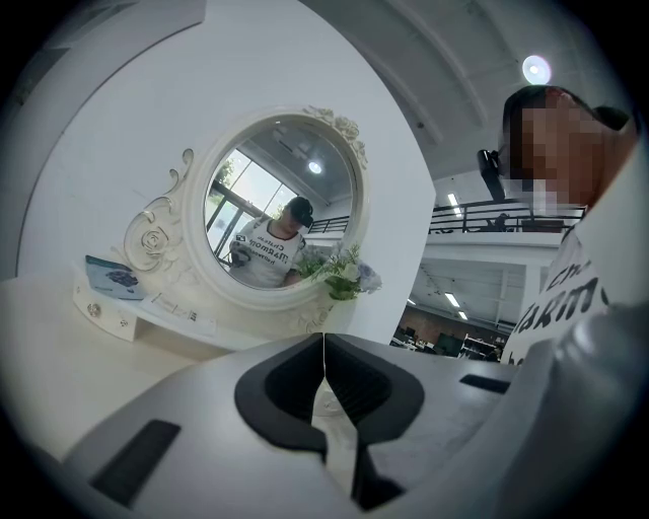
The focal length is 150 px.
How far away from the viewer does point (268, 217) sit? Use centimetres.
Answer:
Its depth is about 41.1 cm.
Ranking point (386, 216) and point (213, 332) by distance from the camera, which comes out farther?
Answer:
Point (386, 216), by depth.
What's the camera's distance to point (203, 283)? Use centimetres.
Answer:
Around 31.4 cm.
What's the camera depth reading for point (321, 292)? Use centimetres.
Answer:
Roughly 45.3 cm from the viewpoint.
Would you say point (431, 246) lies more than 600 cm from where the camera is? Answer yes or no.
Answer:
no
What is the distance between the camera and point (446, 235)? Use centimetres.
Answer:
Approximately 232.9 cm.
